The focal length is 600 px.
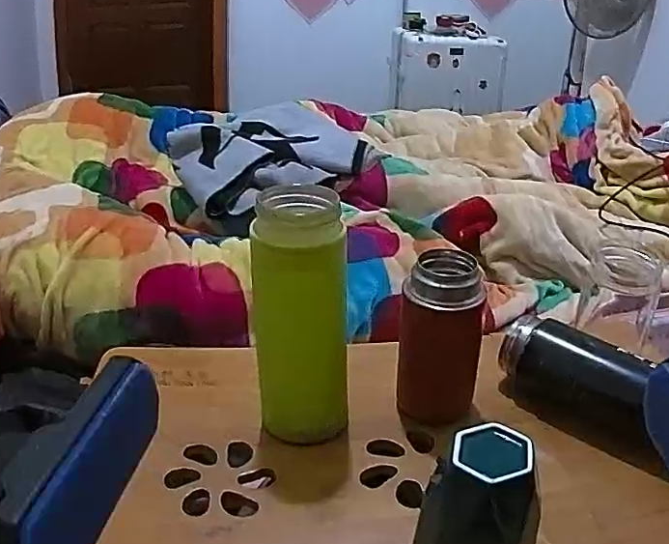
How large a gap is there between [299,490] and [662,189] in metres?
0.83

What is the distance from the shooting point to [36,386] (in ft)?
2.13

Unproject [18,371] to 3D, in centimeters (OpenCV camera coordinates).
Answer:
(-40.2, 13.6, 67.4)

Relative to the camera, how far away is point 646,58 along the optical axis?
6.116 ft

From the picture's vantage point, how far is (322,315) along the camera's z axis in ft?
1.25

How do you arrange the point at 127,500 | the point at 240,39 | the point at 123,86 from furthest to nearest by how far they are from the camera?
the point at 123,86 → the point at 240,39 → the point at 127,500

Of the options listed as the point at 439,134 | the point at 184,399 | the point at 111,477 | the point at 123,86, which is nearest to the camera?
the point at 111,477

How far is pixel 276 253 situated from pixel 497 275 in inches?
20.95

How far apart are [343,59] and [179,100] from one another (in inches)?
39.08

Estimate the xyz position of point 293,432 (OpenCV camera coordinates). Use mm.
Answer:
(-31, 116, 421)

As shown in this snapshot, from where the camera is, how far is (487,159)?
1.17 metres

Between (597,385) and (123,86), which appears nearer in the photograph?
(597,385)

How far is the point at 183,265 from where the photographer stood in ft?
2.31

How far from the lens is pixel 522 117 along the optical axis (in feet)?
4.18

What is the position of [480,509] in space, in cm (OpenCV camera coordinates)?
(7.2, 12.5, 28.5)

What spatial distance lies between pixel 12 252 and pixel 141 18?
7.693ft

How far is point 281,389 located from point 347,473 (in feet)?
0.24

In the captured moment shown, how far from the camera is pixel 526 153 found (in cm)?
116.2

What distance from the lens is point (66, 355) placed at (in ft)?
2.23

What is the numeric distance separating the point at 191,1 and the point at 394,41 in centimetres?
117.2

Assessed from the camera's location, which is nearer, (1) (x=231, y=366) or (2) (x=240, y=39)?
(1) (x=231, y=366)

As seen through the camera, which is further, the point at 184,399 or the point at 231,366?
the point at 231,366

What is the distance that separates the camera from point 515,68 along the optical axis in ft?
7.56
